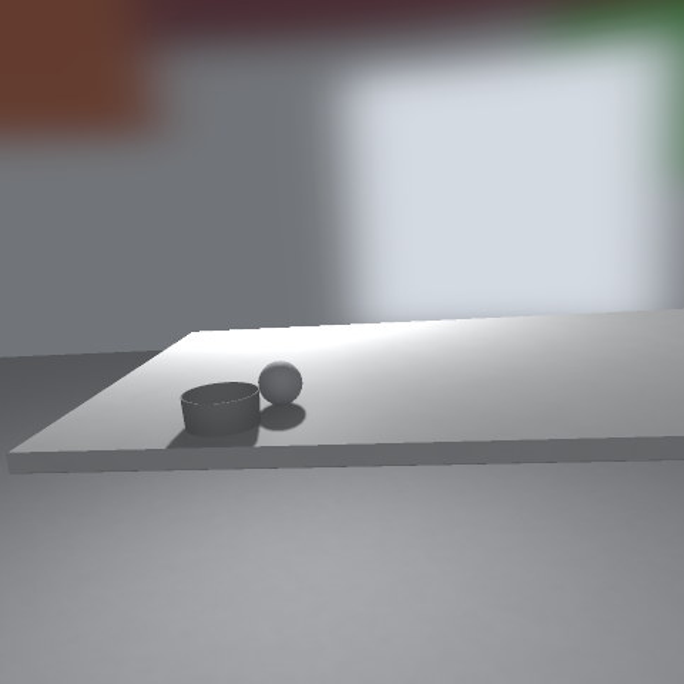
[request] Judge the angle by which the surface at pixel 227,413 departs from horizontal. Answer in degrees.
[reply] 88
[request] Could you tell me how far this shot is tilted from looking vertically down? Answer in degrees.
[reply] 78
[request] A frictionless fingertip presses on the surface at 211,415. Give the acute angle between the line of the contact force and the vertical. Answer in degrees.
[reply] 88
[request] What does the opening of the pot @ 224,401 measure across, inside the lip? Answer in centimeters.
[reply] 11
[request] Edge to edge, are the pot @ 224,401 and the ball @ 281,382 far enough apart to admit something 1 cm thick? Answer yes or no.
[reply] Yes.
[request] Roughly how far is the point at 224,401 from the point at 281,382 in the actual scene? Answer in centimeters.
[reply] 9
